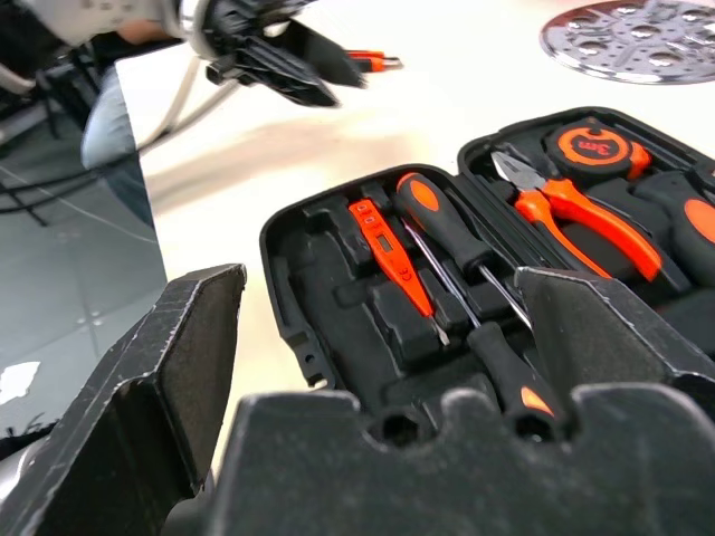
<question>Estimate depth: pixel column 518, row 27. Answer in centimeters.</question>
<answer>52.2 centimeters</answer>
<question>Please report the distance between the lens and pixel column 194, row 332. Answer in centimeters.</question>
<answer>6.9 centimeters</answer>
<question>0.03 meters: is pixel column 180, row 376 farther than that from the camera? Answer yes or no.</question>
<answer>Yes</answer>
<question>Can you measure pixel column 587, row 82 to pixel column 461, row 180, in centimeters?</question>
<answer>21.5 centimeters</answer>
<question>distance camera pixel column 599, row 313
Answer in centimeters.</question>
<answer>7.2 centimeters</answer>
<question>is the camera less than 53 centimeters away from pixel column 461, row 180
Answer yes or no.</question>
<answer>Yes</answer>
